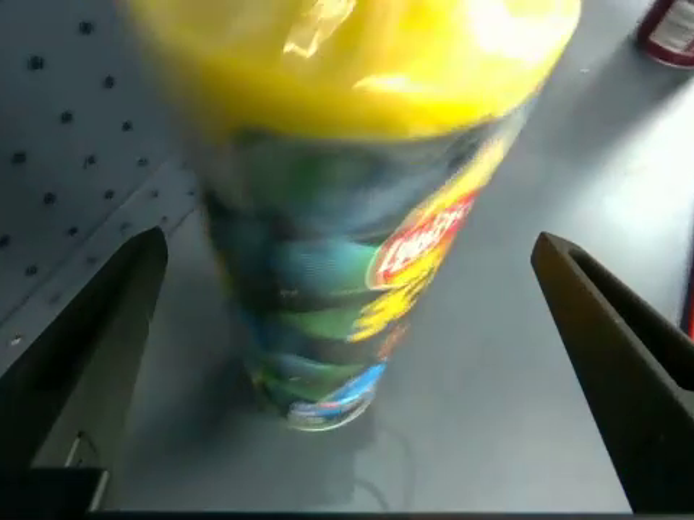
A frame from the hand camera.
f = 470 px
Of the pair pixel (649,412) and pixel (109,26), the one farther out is pixel (109,26).
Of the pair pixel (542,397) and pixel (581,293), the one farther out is pixel (542,397).
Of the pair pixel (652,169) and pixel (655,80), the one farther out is pixel (655,80).
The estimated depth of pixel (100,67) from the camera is 8 in.
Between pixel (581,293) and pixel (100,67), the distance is 8 in.
